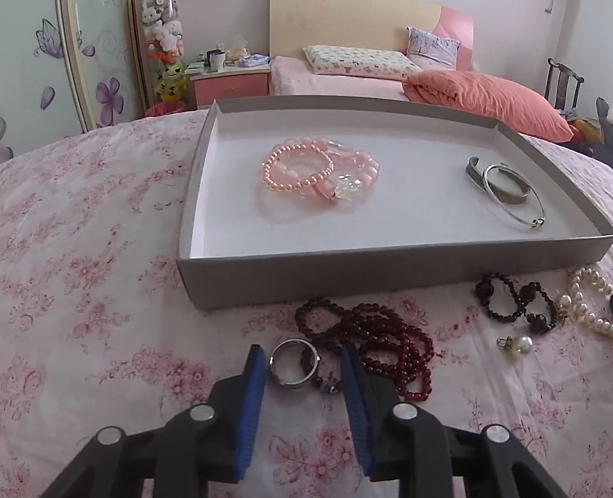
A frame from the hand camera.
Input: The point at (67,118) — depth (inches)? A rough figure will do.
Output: Its depth is about 38in.
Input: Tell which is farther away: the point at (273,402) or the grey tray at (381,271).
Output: the grey tray at (381,271)
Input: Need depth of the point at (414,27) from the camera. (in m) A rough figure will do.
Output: It's roughly 1.69m from the lens.
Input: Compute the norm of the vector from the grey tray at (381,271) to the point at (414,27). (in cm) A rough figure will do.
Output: ~233cm
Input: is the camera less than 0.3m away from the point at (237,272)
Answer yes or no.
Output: yes
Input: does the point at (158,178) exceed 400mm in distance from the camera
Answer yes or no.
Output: no
